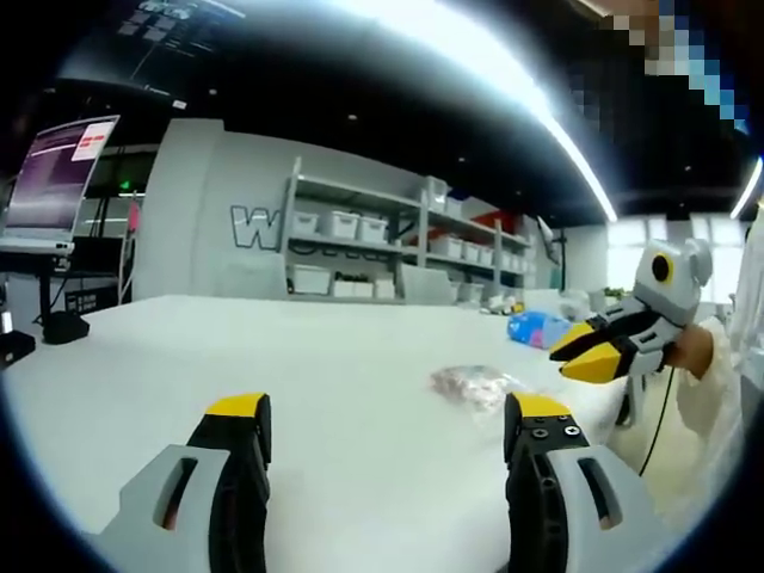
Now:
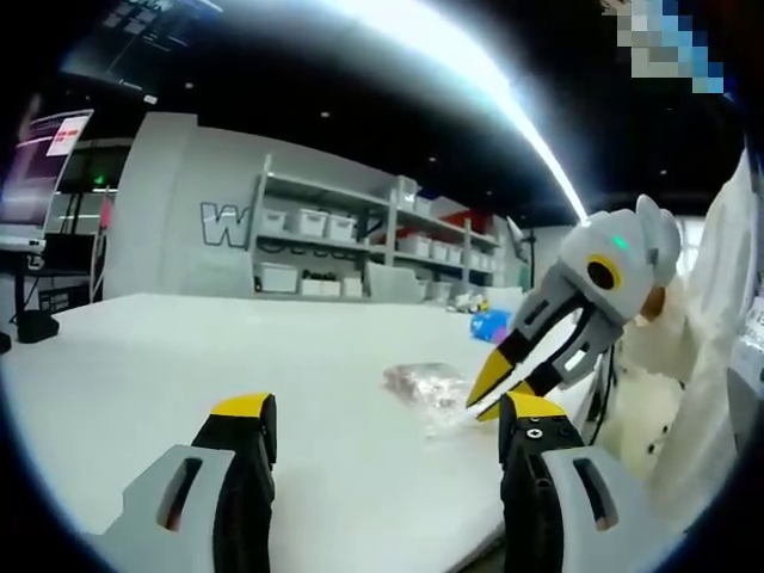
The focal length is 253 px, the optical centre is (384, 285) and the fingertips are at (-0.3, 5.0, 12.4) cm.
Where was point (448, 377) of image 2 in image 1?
[494, 379]
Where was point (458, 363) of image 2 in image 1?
[501, 365]
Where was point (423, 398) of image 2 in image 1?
[472, 399]
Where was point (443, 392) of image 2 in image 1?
[491, 393]
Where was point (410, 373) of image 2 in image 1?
[458, 374]
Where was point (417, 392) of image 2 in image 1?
[466, 393]
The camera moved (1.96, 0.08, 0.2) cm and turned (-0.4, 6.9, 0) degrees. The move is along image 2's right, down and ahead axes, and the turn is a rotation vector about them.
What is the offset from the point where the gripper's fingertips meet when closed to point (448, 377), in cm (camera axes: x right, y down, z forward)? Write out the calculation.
Same point in image 1: (494, 379)
Lens distortion: too large to triangulate
Estimated depth ≈ 23.8 cm
Right of the camera ≈ 6.4 cm
Down from the camera ≈ 9.3 cm
Offset = (right, down, depth) - fingertips = (6.4, 9.3, 23.8) - (-0.3, 5.0, 12.4) = (6.7, 4.3, 11.4) cm
Between the fingers? no
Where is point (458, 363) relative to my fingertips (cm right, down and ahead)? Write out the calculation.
Same point in image 1: (501, 365)
Lens distortion: too large to triangulate
Estimated depth ≈ 35.9 cm
Right of the camera ≈ 11.2 cm
Down from the camera ≈ 11.8 cm
Offset = (right, down, depth) - fingertips = (11.2, 11.8, 35.9) - (-0.3, 5.0, 12.4) = (11.5, 6.8, 23.5) cm
Between the fingers? no
